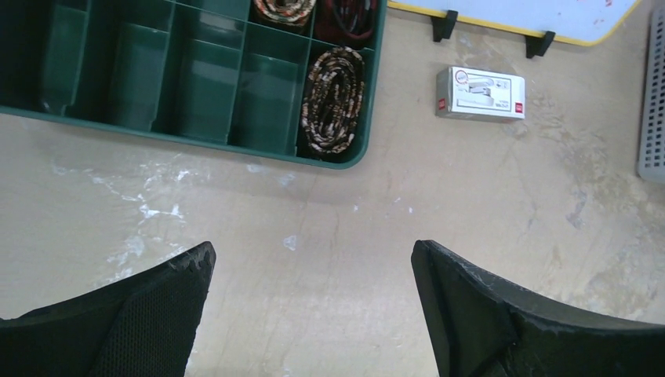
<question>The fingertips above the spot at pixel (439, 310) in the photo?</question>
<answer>yes</answer>
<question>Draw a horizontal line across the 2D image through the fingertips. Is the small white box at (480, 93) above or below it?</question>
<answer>above</answer>
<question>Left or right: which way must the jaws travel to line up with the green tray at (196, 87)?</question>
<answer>left</answer>
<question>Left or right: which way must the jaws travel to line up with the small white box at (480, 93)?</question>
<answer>right</answer>
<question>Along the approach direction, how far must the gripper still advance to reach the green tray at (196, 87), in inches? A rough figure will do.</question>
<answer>about 9 inches</answer>
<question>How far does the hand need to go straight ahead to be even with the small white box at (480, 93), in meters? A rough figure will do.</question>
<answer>about 0.28 meters</answer>
